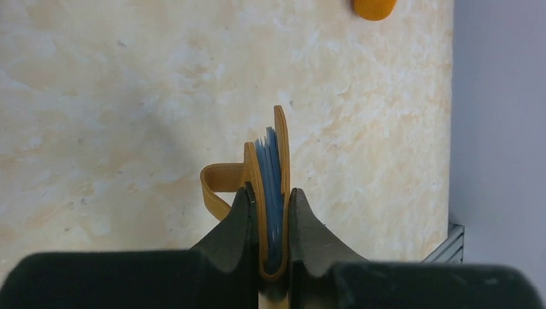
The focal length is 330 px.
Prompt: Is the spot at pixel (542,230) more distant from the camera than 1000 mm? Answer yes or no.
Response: no

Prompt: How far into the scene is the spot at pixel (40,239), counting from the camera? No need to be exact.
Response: Roughly 197 mm.

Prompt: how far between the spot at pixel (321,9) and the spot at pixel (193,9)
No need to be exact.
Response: Looks like 143 mm.

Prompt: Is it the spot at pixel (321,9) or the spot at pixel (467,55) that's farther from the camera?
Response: I'd go with the spot at pixel (467,55).

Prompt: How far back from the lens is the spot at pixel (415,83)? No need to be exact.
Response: It's roughly 470 mm from the lens.

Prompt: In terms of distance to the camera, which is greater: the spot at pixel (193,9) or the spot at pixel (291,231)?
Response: I think the spot at pixel (193,9).

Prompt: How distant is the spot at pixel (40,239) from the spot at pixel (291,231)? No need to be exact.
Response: Close to 181 mm.

